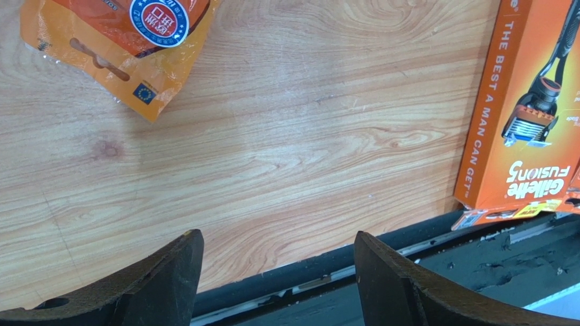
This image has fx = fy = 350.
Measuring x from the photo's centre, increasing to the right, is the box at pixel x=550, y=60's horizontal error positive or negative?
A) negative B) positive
B
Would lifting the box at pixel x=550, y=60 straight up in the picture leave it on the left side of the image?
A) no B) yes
A
